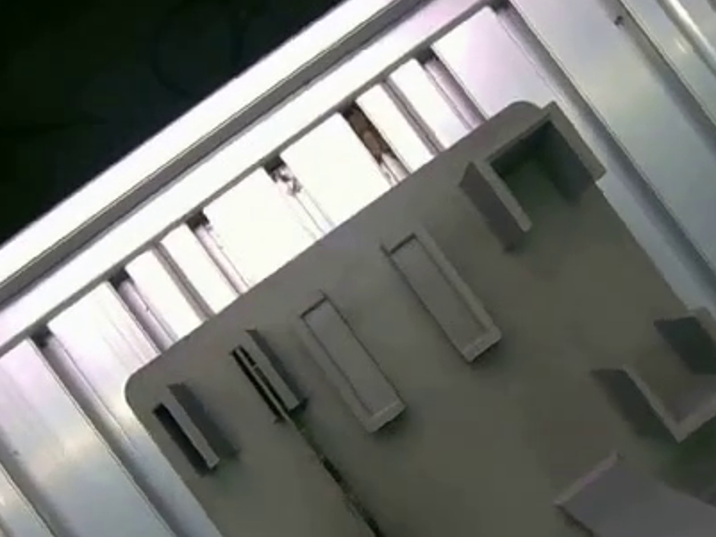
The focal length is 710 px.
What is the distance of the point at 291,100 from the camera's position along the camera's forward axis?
1.006 feet

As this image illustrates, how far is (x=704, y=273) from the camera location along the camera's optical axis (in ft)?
0.962

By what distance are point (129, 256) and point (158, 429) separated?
0.078 metres

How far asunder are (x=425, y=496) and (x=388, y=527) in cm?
1.9

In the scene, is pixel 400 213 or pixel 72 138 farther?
pixel 72 138

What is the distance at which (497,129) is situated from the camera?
0.966 ft

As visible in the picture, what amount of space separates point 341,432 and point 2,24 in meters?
1.161

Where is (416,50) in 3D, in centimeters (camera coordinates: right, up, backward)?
(2.5, 9.2, -30.7)

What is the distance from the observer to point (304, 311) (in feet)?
0.909

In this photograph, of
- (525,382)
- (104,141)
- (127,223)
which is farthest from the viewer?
(104,141)

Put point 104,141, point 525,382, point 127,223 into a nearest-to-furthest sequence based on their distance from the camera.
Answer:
1. point 525,382
2. point 127,223
3. point 104,141

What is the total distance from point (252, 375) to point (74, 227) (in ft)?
0.335

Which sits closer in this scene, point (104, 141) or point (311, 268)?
point (311, 268)

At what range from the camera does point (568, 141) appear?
0.255m

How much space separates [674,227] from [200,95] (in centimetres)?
98.9

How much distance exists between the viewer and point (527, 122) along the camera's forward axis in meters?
0.256

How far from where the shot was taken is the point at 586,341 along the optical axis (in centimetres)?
28.2

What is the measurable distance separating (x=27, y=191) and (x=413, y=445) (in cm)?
105.1

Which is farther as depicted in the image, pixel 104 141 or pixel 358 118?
pixel 104 141

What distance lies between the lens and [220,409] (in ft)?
0.933

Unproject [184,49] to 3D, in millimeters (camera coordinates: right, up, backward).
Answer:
(-276, 350, -1177)

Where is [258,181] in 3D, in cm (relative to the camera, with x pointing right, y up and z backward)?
(-4.1, 3.6, -30.2)

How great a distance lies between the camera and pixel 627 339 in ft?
0.924
